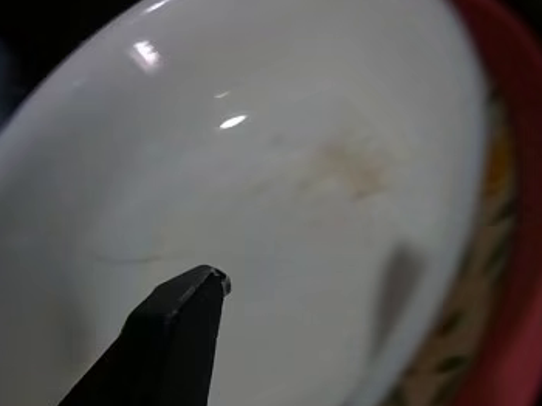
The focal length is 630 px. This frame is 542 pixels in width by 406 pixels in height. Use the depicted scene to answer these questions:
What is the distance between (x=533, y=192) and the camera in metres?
0.13

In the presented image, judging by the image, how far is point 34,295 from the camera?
18.4cm

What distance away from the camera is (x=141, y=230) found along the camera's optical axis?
192mm

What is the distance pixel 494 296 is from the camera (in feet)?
0.40

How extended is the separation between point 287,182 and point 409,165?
0.04 metres

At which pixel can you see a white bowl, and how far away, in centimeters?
(206, 217), 19.5 centimeters

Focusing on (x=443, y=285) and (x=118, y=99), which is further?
(x=118, y=99)

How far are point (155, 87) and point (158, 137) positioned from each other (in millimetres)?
16

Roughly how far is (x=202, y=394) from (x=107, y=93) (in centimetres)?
12.4

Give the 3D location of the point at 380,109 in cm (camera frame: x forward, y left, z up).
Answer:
(16.0, -2.8, 2.4)

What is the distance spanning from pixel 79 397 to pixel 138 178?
128 mm

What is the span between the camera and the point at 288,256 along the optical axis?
0.577ft

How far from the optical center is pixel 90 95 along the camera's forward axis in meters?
0.19

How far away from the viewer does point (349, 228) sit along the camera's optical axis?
167 millimetres

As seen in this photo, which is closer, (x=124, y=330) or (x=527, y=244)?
(x=124, y=330)

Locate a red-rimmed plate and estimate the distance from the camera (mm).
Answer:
(528, 341), 115 mm

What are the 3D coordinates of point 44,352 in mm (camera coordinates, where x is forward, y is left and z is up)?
(181, 62, -41)

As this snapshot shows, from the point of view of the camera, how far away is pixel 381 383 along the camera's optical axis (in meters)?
0.10

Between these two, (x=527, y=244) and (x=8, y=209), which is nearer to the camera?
(x=527, y=244)
